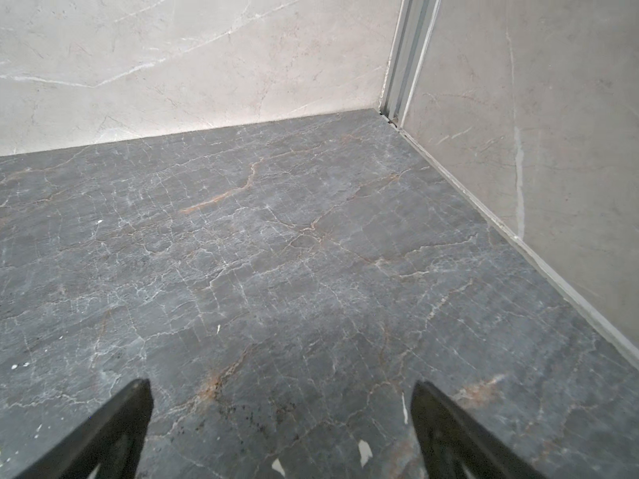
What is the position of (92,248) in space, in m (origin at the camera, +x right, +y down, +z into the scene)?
(-0.211, 0.008, 0.224)

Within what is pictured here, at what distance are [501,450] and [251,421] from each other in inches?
5.12

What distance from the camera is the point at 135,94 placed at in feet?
1.14

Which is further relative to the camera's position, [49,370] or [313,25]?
[313,25]

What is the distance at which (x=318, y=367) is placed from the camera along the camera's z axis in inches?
7.05

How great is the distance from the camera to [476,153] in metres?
0.36

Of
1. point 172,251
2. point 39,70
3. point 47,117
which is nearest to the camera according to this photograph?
point 172,251

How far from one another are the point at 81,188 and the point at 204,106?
0.647 ft

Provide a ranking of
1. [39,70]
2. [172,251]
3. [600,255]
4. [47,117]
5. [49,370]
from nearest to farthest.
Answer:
[49,370], [172,251], [600,255], [39,70], [47,117]

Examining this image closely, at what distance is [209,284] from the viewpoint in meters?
0.21

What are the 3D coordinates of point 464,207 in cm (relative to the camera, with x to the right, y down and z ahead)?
(14.7, -3.1, 30.0)

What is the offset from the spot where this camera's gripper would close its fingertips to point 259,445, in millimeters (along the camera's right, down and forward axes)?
(-22, 58, 53)

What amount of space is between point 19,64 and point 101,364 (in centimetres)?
37.9

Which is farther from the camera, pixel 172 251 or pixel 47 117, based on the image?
pixel 47 117

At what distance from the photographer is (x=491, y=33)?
32.1 centimetres

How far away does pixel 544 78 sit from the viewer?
0.28m

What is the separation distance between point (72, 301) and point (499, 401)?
0.31 metres

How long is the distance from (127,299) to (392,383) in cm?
20.3

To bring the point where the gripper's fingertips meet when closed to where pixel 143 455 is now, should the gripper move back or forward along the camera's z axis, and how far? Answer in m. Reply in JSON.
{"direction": "back", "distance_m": 0.021}

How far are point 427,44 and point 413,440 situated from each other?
44.7 cm

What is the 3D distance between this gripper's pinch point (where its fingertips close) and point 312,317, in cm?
10.8

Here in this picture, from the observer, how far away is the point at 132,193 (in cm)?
27.8

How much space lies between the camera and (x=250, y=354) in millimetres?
180

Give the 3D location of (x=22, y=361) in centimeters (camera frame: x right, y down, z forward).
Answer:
(-20.3, 7.8, 15.8)

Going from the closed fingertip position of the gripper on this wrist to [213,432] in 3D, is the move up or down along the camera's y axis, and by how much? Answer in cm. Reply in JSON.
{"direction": "down", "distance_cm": 5.4}

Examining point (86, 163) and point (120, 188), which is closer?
point (120, 188)

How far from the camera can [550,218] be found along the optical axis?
295mm
